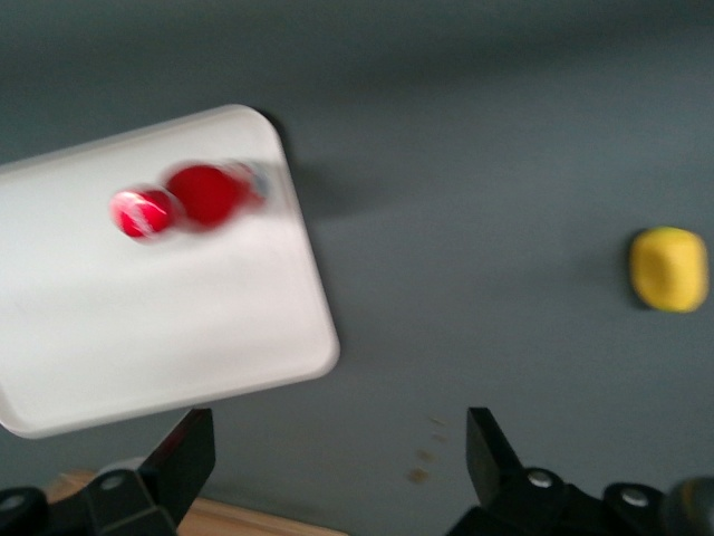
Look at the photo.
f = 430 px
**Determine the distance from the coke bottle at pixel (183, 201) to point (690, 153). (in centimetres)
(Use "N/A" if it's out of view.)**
43.8 cm

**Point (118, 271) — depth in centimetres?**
42.4 cm

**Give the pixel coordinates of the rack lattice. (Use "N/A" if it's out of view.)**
N/A

